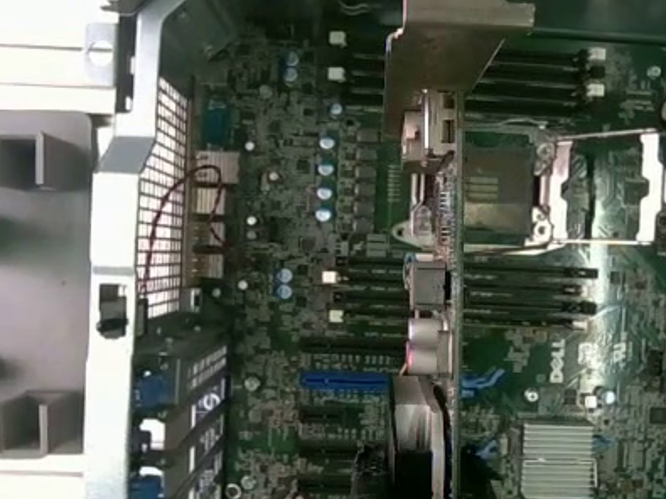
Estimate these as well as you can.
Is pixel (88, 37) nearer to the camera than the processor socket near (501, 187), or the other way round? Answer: pixel (88, 37)
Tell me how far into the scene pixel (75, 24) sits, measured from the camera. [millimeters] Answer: 421
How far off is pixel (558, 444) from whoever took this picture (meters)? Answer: 0.377
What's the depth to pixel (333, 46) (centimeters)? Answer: 38.0
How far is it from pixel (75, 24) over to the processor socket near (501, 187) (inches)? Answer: 10.9
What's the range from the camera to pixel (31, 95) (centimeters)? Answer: 42.2
